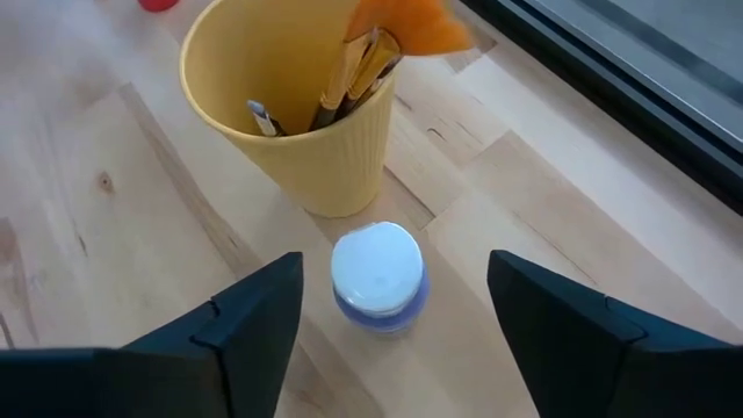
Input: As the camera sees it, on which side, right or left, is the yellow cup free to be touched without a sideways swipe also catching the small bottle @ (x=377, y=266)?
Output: left
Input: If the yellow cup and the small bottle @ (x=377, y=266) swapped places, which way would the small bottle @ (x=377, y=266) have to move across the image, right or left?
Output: left
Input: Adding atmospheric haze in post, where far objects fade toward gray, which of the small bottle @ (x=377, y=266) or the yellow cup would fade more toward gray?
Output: the yellow cup
